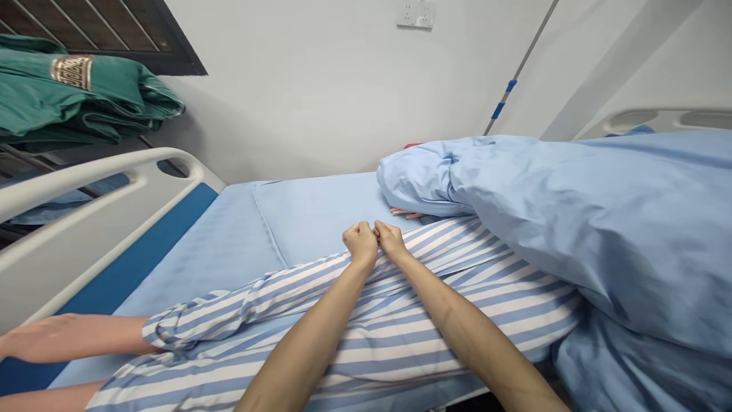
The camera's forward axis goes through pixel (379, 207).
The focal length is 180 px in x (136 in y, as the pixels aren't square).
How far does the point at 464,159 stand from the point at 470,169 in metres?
0.047

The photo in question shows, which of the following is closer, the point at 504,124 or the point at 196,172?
the point at 196,172

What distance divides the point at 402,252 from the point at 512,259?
0.251m

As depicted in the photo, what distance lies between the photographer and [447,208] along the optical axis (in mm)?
492

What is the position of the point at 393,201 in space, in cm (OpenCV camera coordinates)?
(4.7, -2.5, 60.3)

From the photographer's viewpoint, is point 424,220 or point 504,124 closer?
point 424,220

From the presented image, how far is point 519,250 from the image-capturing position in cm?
34.1

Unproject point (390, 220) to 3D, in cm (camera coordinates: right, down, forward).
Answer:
(3.9, 6.4, 64.0)

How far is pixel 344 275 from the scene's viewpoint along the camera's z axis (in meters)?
0.278

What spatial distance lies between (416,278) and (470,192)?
0.242m

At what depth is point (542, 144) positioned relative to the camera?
0.354 metres

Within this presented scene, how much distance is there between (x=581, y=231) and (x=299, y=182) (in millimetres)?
892

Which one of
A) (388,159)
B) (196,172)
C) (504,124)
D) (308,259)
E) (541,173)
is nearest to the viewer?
(541,173)

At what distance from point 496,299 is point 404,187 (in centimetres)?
38.8

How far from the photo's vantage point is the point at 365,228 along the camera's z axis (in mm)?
341

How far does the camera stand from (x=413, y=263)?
1.063ft

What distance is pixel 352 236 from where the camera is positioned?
0.336 m

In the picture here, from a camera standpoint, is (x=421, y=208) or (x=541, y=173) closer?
(x=541, y=173)

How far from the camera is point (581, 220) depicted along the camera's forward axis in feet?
0.786

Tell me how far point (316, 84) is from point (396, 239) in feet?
5.464

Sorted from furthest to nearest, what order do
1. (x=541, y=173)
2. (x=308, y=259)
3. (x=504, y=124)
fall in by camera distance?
(x=504, y=124), (x=308, y=259), (x=541, y=173)

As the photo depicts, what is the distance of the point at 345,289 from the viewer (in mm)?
261

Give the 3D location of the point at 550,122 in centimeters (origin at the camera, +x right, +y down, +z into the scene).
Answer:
(92.4, -60.1, 96.0)
